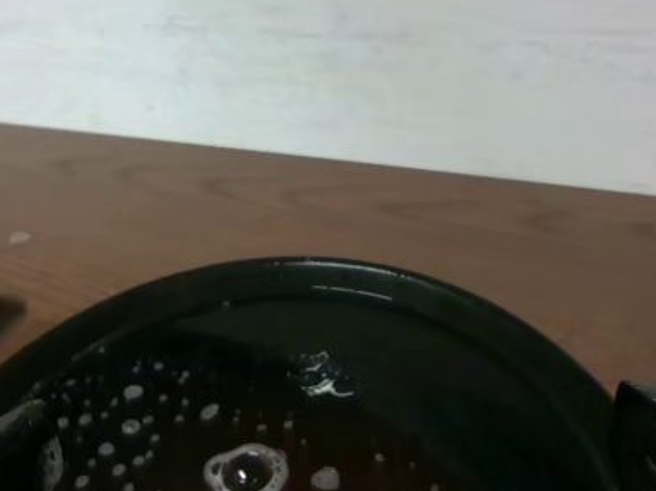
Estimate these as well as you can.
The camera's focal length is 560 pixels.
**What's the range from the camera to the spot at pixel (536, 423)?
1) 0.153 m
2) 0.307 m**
2)

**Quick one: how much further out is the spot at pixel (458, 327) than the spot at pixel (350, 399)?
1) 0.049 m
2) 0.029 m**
1)

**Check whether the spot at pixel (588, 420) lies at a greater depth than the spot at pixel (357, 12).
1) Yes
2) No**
2)

